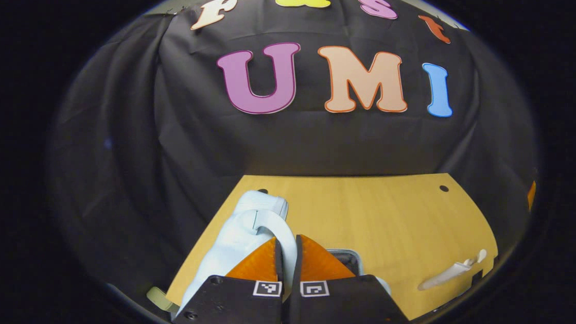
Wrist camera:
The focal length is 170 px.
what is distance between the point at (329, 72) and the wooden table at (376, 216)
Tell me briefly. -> distance from the point at (329, 72) to the wooden table at (376, 216) is roughly 58.0 centimetres
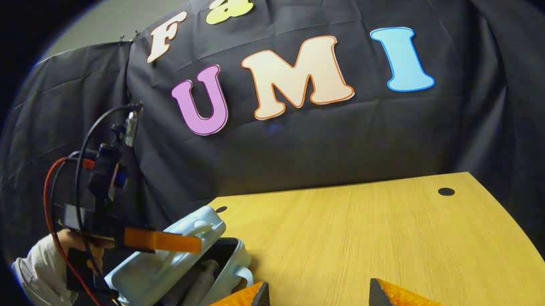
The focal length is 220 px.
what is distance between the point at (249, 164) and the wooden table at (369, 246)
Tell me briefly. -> distance from the point at (249, 164) to the wooden table at (369, 246) is roughly 63.7 centimetres
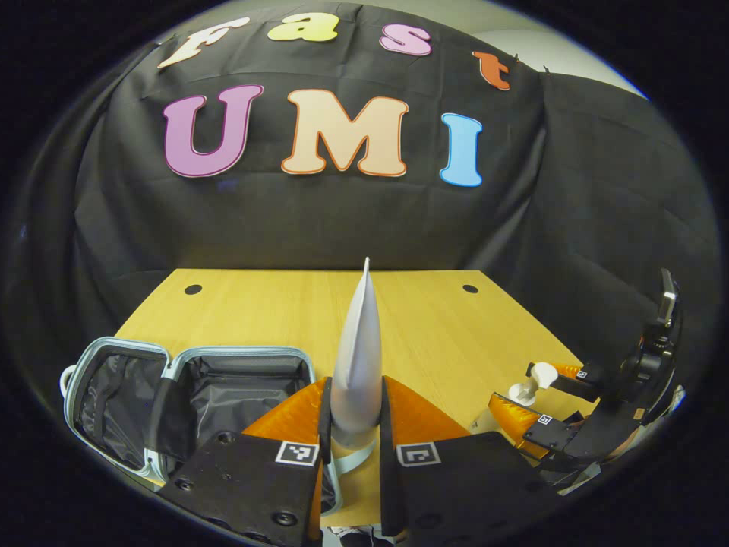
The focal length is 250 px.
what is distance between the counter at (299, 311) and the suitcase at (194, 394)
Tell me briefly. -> distance from the counter at (299, 311) to the suitcase at (194, 394) is roughly 31.9 centimetres
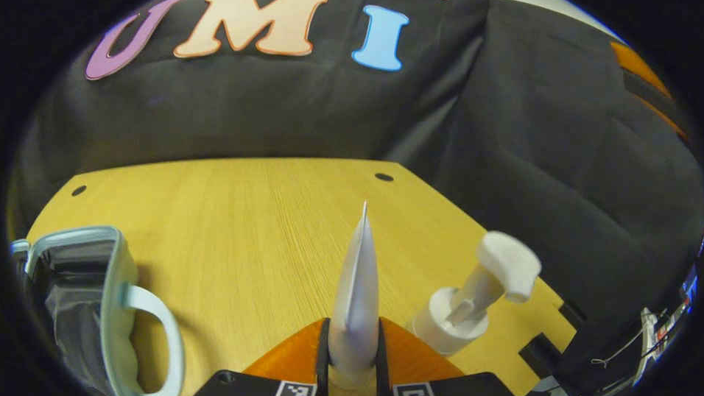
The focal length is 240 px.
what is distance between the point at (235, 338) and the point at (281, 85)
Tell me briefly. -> distance from the point at (235, 338) to the point at (281, 85) is roughly 59.8 centimetres
